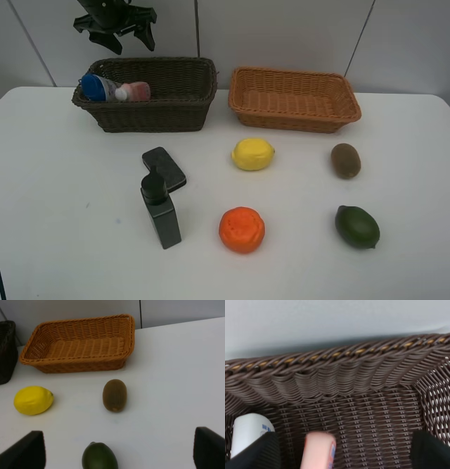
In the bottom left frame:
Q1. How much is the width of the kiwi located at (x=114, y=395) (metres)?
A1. 0.052

